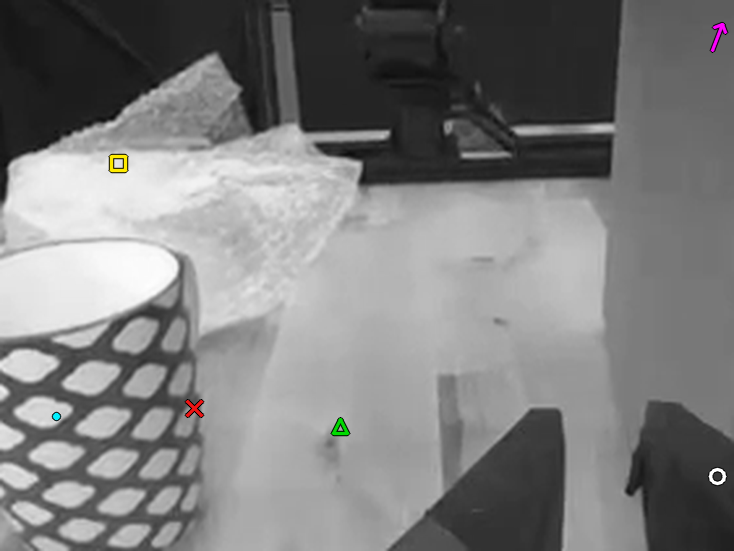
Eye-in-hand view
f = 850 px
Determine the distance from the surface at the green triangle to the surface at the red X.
0.090 meters
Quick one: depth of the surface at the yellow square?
0.487 meters
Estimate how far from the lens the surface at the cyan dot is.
0.297 meters
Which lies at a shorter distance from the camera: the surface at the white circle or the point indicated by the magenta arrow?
the surface at the white circle
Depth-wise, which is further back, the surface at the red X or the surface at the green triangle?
the surface at the green triangle
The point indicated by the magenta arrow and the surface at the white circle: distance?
0.165 meters
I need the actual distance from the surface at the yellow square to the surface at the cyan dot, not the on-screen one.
0.220 meters
